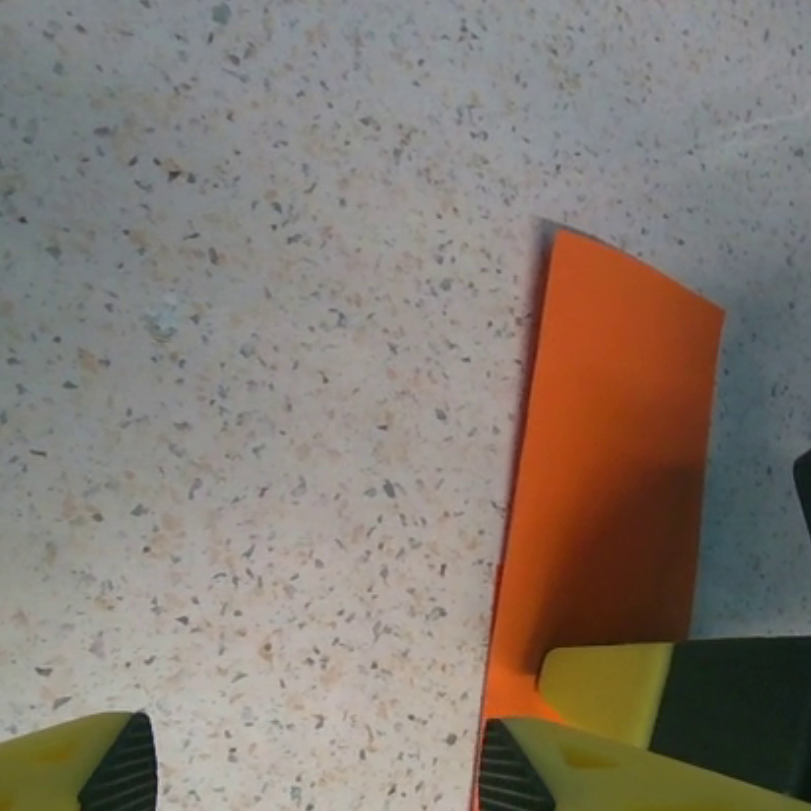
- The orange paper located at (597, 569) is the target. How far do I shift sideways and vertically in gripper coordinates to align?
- Shift 89 millimeters to the right and 67 millimeters down.
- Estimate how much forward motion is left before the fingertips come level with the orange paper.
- Approx. 138 millimeters.
